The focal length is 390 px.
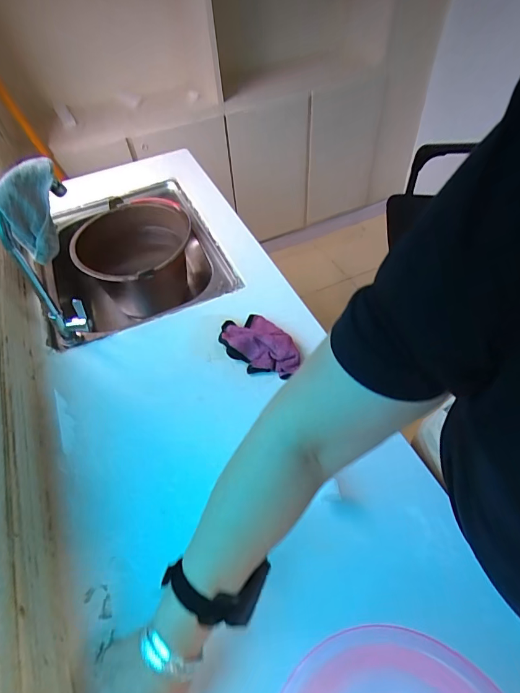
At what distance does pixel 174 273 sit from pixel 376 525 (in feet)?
2.635

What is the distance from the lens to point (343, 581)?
0.480 meters

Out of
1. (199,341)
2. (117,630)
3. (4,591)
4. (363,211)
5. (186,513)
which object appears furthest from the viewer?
(363,211)

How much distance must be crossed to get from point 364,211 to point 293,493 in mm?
2466

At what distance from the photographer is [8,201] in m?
0.570

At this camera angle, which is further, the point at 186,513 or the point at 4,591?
the point at 186,513

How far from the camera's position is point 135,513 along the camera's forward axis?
0.539 m

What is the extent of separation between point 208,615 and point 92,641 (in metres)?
0.205

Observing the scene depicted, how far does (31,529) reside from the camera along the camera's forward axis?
48.7 cm

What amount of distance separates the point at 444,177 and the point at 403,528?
1.696m

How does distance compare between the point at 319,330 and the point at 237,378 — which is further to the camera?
the point at 319,330

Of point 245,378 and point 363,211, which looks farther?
point 363,211

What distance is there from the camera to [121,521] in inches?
21.04

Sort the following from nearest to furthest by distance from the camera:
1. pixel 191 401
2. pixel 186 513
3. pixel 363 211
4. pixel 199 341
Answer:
1. pixel 186 513
2. pixel 191 401
3. pixel 199 341
4. pixel 363 211

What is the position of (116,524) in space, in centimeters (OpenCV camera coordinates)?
(-19.7, 24.4, 53.4)

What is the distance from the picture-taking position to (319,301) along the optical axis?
184.3 cm

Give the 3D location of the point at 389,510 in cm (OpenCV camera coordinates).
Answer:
(17.2, 21.8, 51.7)

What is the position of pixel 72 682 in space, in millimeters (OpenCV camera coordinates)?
(-203, 364, 423)

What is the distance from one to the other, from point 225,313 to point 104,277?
0.309 m

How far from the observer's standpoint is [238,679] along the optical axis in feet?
1.401

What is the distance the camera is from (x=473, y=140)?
1848mm

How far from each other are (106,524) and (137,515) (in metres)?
0.044

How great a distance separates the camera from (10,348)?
664mm
